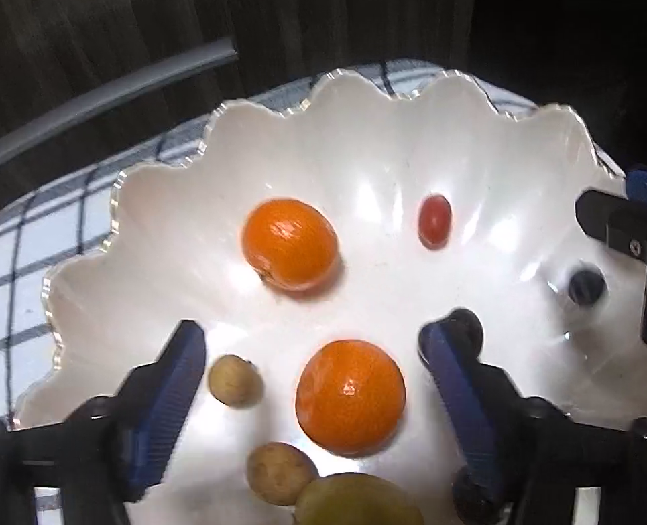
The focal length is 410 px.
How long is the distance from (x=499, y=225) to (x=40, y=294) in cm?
28.5

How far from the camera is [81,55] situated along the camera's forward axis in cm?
41.8

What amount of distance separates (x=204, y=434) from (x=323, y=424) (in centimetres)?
6.7

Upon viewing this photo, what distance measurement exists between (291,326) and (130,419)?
13.0cm

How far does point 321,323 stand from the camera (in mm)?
200

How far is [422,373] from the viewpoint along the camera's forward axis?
0.590 feet

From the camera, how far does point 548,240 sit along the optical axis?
0.625 ft

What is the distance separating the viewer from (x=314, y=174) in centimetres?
22.1

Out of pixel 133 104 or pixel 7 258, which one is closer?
pixel 7 258

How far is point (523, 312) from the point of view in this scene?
189 millimetres

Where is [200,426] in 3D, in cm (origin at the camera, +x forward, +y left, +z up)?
(17.2, 5.6, -7.6)

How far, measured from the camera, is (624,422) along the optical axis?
13.5 centimetres

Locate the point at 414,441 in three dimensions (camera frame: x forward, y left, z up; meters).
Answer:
(0.164, -0.039, -0.078)

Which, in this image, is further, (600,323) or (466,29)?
(466,29)

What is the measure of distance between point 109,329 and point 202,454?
0.229 ft

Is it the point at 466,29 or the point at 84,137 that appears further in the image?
the point at 466,29

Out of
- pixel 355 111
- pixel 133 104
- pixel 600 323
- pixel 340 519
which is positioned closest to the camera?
pixel 340 519

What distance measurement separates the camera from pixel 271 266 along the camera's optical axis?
0.184m

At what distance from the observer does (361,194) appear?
22.5 centimetres

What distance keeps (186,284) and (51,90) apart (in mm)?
447

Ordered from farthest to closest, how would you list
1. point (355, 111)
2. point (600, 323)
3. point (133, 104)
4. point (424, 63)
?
1. point (133, 104)
2. point (424, 63)
3. point (355, 111)
4. point (600, 323)

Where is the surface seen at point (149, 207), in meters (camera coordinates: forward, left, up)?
(0.187, 0.085, 0.025)

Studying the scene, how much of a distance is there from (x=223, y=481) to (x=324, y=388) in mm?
71
